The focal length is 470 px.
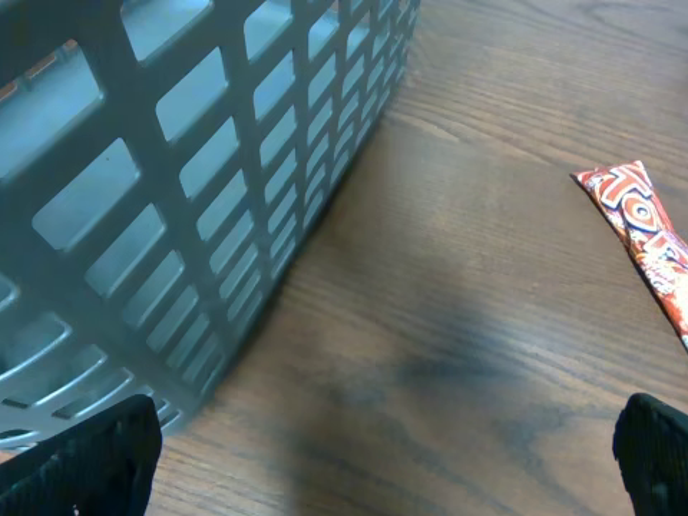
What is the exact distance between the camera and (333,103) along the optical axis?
231mm

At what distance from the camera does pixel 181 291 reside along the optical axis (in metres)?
0.175

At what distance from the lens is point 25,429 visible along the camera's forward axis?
152 mm

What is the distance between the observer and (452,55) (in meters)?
0.430

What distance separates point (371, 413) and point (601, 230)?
0.211m

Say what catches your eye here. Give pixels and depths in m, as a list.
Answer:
- candy bar [675,280]: 0.280 m

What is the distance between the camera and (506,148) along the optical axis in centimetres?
36.6

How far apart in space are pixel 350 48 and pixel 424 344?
0.169m

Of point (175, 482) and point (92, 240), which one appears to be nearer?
point (92, 240)

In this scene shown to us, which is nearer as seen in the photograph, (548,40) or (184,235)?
(184,235)

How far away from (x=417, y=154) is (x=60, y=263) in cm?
28.9

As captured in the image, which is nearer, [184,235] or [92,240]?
[92,240]

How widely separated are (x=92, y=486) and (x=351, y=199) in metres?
0.274

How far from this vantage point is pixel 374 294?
29.8cm

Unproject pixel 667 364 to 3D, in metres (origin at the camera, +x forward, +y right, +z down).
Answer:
(0.269, 0.198, 0.066)

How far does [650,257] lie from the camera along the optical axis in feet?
0.954

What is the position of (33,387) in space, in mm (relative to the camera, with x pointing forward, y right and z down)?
(138, -88, 37)

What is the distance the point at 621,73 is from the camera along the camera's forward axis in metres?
0.419
